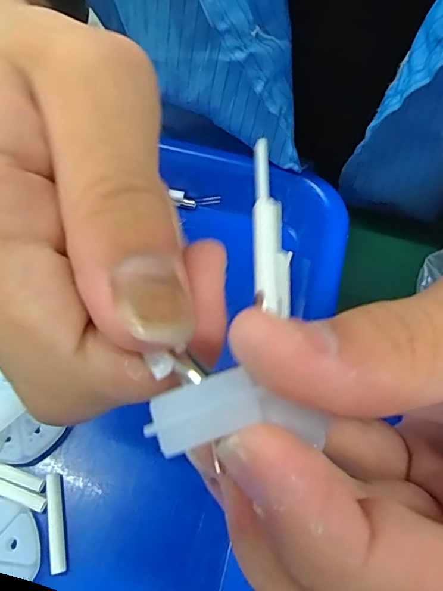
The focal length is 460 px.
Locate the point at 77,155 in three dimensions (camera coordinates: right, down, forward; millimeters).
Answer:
(-27, -27, 87)

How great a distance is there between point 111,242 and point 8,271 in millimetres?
18

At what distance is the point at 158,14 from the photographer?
7.28 inches

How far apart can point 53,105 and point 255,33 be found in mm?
106

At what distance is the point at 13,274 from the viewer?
0.264ft

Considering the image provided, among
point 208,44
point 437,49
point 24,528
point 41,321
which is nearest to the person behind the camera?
point 41,321

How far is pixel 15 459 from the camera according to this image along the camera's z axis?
0.576 feet

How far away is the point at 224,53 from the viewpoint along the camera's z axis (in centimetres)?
19.1

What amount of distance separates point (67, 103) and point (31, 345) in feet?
0.162

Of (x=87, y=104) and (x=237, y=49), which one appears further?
(x=237, y=49)

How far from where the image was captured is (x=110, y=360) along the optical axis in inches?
3.13

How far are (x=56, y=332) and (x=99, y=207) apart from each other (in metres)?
0.024

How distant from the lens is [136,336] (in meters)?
0.074

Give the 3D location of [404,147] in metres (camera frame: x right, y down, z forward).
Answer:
(0.080, -0.064, 0.200)

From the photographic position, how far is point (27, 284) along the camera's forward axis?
0.080m

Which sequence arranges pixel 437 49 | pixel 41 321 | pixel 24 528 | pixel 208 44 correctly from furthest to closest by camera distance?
pixel 208 44, pixel 24 528, pixel 437 49, pixel 41 321

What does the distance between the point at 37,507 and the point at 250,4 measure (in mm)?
198

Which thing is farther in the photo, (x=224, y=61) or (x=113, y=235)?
(x=224, y=61)

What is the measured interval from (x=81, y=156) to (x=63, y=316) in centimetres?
3.1

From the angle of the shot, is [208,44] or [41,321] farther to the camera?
[208,44]

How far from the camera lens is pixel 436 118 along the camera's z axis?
0.183 metres

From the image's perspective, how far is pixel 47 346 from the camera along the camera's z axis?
0.253 ft

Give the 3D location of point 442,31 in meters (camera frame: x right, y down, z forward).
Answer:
(0.066, -0.079, 0.137)
